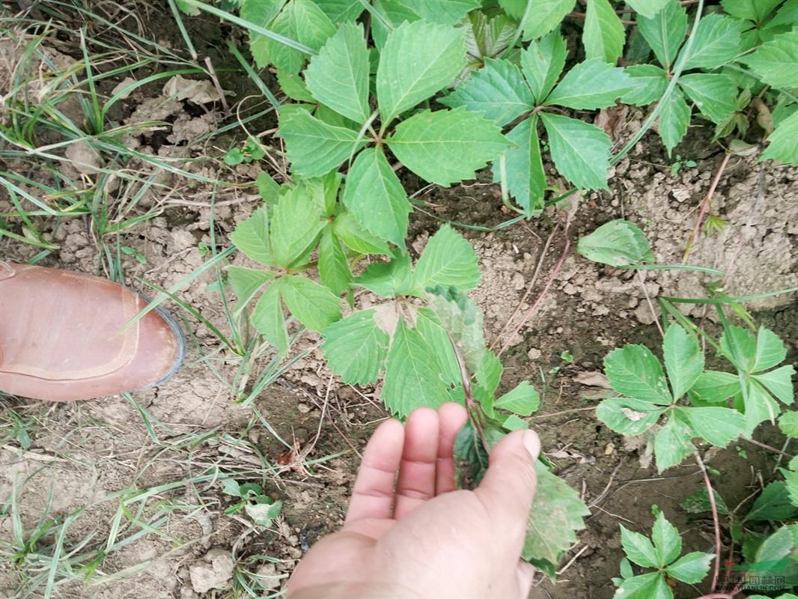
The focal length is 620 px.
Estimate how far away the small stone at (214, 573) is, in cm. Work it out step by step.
Edges: (211, 549), (211, 590)
Real size ~ 3.3 cm
Apparent size = 590 - 549 = 41 px
Distance = focal length * real size / apparent size = 620 * 3.3 / 41 = 49.9 cm
